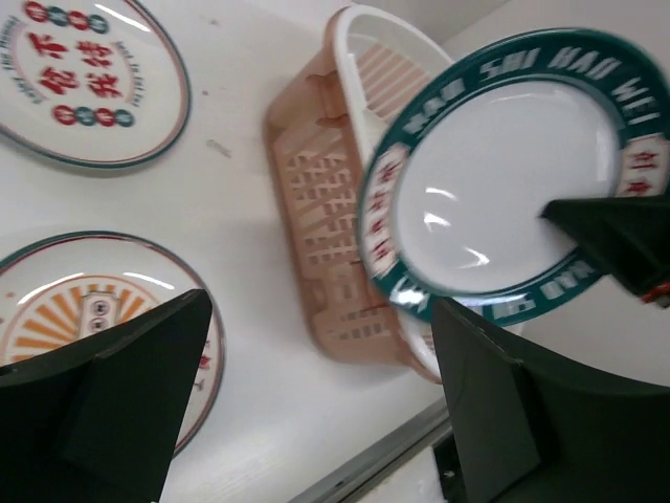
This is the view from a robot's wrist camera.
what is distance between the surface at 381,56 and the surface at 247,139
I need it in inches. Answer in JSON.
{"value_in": 7.9}
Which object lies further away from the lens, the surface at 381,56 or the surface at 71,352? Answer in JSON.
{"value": "surface at 381,56"}
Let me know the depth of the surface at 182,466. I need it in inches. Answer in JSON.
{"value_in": 13.9}
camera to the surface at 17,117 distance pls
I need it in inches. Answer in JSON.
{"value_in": 12.8}
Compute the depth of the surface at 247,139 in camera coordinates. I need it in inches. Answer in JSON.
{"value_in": 19.2}
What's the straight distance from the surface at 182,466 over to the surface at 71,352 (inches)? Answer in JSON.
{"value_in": 12.6}
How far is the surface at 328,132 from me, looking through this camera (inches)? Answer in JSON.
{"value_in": 15.8}
